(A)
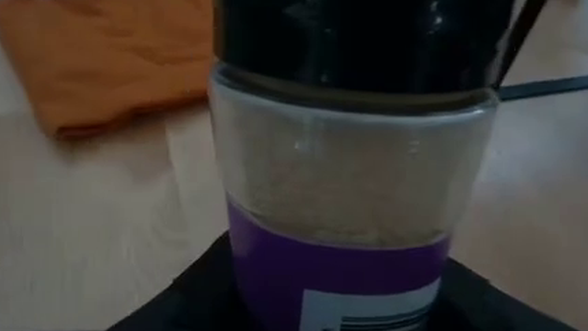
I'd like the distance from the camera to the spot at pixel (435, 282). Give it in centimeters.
~7.7 centimeters
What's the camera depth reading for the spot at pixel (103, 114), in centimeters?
~20.3 centimeters
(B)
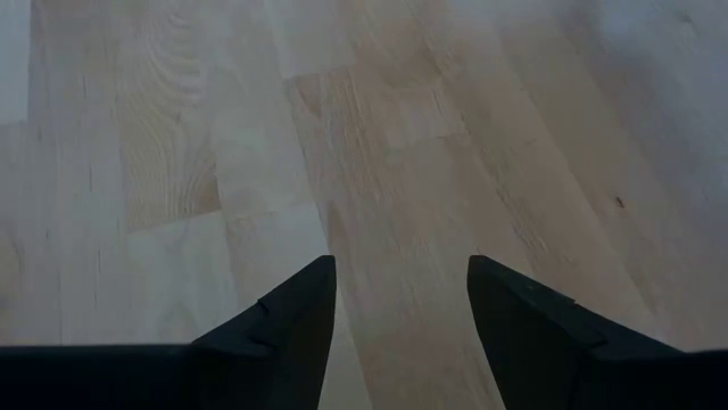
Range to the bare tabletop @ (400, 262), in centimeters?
~16.9 centimeters
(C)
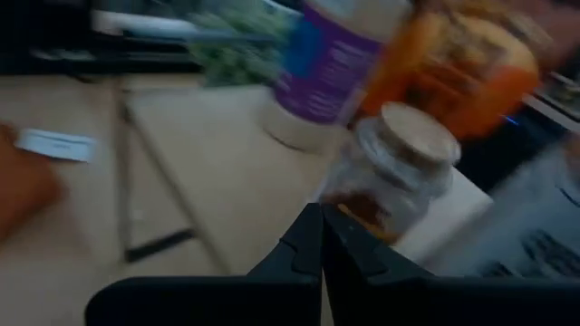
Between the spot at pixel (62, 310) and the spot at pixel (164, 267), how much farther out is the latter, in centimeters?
~4.4 centimeters
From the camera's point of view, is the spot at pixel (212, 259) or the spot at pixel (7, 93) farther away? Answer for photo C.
the spot at pixel (7, 93)
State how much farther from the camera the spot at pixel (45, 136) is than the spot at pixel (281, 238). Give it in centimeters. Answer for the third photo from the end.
~13.1 centimeters
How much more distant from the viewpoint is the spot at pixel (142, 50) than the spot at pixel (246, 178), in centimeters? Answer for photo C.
~8.7 centimeters
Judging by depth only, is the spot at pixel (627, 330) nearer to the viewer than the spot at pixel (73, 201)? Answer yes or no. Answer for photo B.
yes
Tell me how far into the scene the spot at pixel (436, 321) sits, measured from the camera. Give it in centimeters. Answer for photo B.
~16.0 centimeters
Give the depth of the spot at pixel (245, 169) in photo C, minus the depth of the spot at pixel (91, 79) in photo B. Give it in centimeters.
15.9 centimeters
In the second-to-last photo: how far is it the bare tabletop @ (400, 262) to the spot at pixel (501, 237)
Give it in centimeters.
~5.0 centimeters
